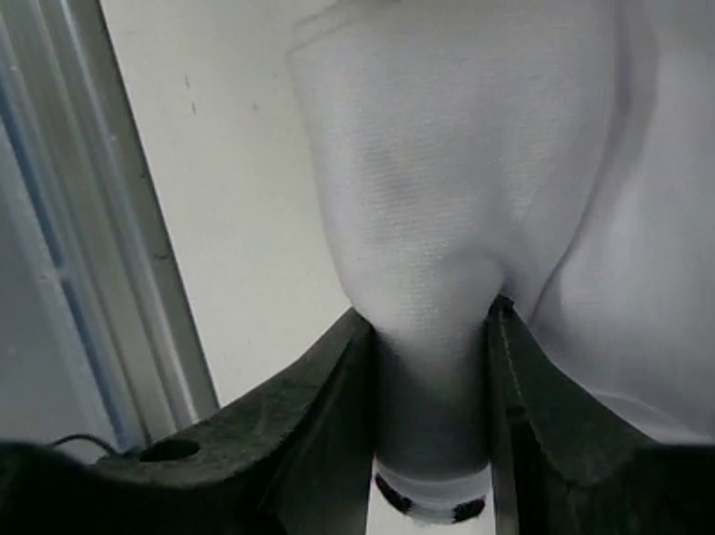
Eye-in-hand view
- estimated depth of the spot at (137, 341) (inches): 11.5
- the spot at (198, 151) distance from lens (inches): 8.6
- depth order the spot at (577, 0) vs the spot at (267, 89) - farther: spot at (267, 89)
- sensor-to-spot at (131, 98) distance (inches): 9.2
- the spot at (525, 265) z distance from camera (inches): 5.0
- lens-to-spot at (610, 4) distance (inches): 4.3
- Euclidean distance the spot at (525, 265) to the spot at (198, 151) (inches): 4.9
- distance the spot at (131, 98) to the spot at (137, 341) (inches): 4.0
